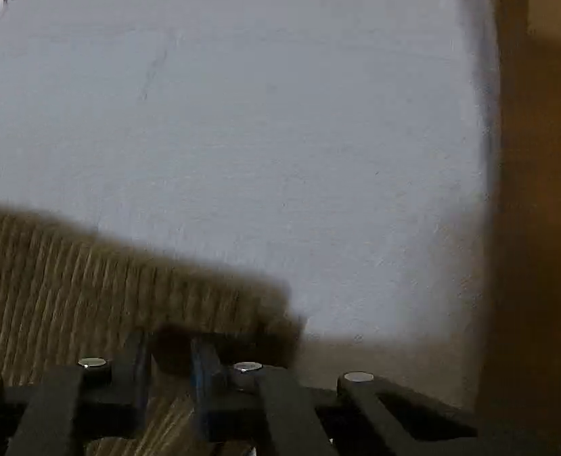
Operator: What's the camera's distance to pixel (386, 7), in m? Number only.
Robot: 0.216
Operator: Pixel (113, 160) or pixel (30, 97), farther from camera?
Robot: pixel (30, 97)
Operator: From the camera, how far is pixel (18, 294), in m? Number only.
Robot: 0.178
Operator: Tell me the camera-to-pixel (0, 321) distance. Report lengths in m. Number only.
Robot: 0.176
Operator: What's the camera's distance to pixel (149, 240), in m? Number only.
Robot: 0.198
